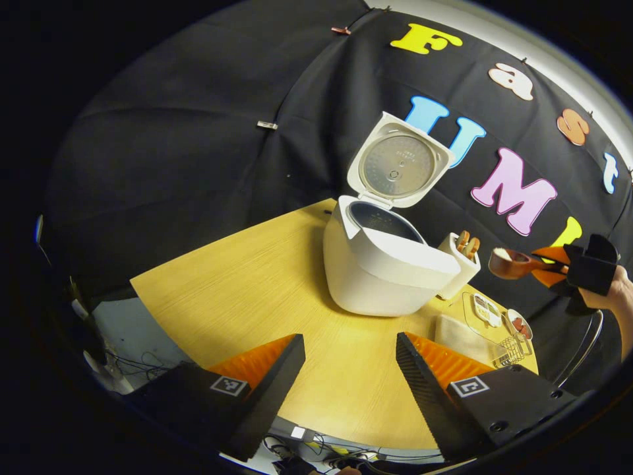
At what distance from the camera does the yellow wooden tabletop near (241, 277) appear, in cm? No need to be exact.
It's about 38 centimeters away.
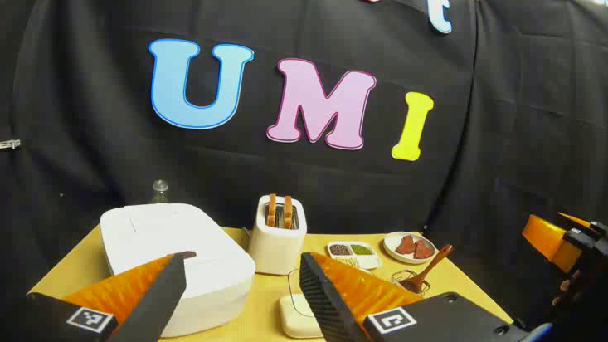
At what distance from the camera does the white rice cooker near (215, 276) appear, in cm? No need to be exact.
It's about 35 centimeters away.
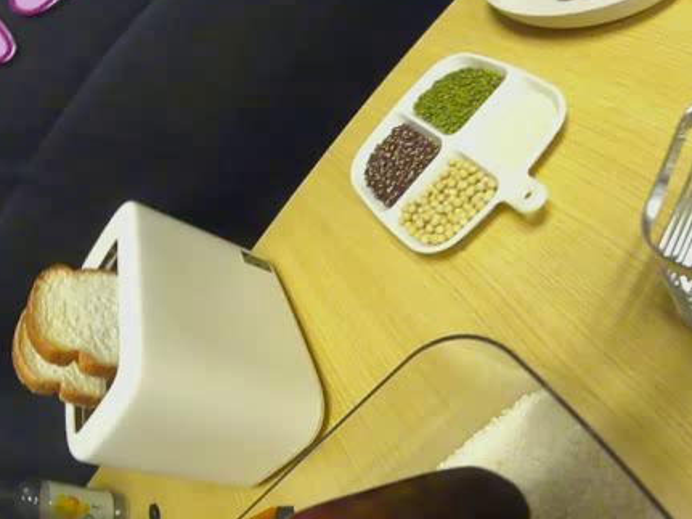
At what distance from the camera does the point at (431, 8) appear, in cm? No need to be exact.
It's about 57 centimeters away.
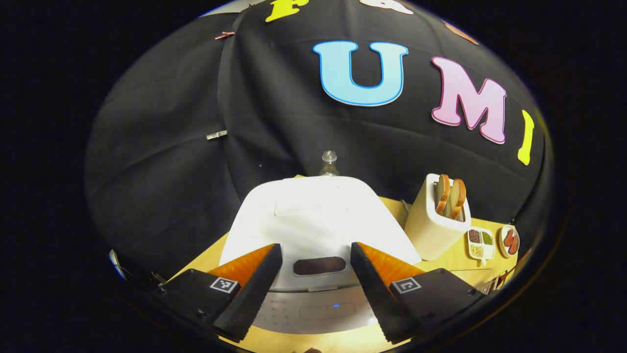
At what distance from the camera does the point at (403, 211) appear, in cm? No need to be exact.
It's about 47 centimeters away.
